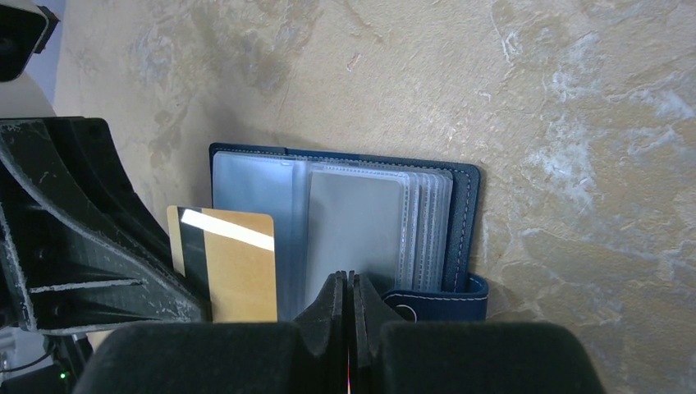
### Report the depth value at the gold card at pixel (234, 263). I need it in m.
0.167m

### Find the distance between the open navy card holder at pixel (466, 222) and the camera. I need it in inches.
5.4in

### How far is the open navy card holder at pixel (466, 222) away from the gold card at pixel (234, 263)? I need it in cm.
10.6cm

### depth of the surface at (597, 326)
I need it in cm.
11.7cm

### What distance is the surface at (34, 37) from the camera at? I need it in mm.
166mm

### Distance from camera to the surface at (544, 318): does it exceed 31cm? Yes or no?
No

